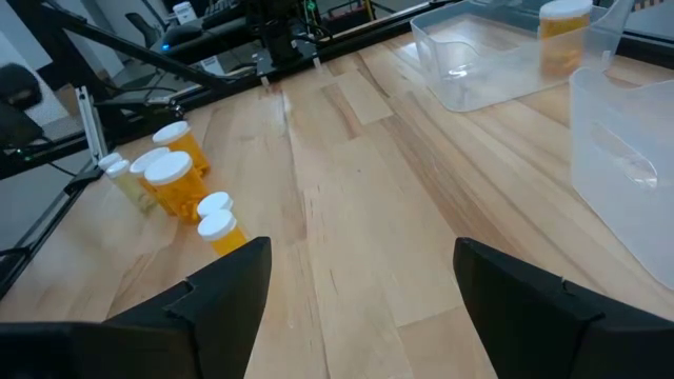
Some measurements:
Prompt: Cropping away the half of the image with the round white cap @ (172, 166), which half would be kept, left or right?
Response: right

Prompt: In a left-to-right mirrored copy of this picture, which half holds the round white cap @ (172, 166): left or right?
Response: right

